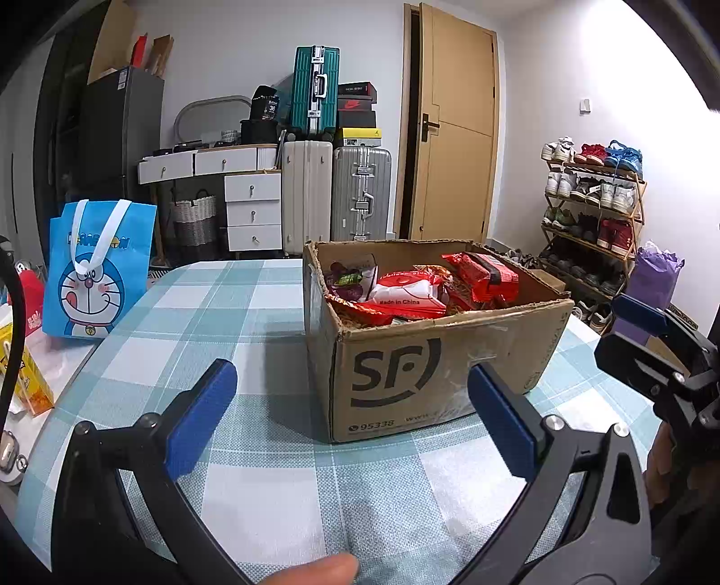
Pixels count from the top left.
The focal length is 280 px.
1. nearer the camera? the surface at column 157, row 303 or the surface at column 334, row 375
surface at column 334, row 375
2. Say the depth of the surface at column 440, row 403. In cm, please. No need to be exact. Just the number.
22
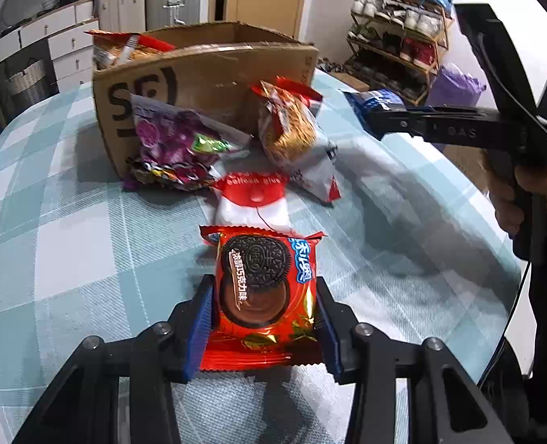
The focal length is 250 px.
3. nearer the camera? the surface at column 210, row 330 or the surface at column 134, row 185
surface at column 210, row 330
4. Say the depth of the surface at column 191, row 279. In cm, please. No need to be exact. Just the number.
18
